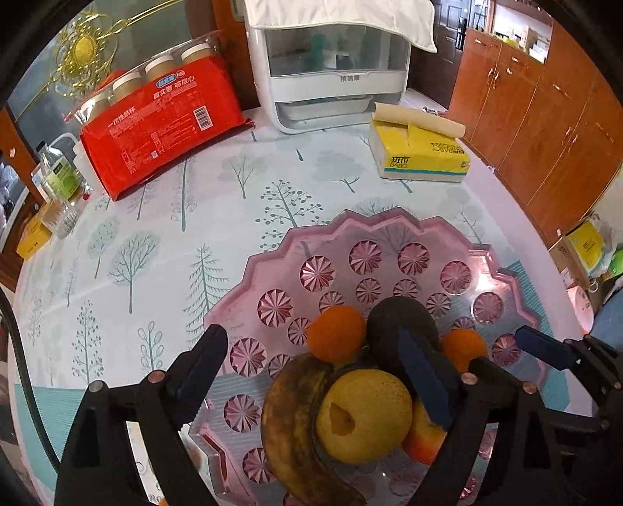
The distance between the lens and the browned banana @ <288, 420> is 0.127 m.
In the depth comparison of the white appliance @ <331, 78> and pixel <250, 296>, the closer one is pixel <250, 296>.
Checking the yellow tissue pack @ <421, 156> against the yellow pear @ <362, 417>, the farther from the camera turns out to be the yellow tissue pack.
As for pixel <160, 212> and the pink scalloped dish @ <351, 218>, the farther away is pixel <160, 212>.
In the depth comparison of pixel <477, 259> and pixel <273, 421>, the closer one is pixel <273, 421>.
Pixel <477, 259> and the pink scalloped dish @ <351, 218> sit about 0.117 m from each other.
